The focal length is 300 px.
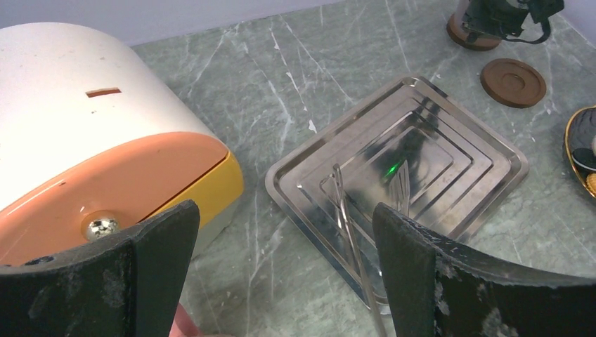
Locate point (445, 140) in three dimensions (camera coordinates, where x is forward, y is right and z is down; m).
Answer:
(0.491, 0.242, -0.048)

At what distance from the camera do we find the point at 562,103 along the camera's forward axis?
20.97 inches

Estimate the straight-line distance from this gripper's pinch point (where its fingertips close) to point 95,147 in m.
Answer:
0.13

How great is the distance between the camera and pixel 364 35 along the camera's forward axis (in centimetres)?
60.1

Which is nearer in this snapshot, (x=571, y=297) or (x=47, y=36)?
(x=571, y=297)

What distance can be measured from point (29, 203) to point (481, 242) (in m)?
0.49

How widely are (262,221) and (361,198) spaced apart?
147 mm

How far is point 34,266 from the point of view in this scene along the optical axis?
0.07 metres

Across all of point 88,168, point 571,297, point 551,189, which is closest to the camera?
point 571,297

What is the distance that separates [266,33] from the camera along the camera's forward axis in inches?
23.55

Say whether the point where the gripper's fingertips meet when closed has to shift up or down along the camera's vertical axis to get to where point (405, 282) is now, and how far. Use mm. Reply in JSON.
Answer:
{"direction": "down", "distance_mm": 21}

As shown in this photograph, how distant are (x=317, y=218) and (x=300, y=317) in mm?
129

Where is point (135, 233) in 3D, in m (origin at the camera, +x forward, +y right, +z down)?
(0.098, -0.053, 0.021)

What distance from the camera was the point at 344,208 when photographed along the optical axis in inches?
17.07

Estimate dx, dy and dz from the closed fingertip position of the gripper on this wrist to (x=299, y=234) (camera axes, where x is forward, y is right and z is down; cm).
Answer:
(27.0, 0.9, 7.1)

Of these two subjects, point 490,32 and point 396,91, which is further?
point 396,91

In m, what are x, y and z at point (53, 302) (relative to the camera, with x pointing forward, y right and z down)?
(0.060, -0.049, 0.027)

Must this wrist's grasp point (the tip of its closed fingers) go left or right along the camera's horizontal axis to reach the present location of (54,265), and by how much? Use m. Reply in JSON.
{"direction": "left", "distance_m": 0.050}

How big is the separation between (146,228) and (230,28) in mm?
592

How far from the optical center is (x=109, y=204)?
0.687 feet

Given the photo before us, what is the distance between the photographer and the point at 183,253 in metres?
0.13

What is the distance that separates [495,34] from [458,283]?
18.30 inches

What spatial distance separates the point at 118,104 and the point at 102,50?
3.22 inches

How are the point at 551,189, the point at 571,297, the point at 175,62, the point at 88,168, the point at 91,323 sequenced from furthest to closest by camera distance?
the point at 175,62
the point at 551,189
the point at 88,168
the point at 91,323
the point at 571,297

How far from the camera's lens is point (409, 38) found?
59.9cm

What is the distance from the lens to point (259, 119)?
0.51m
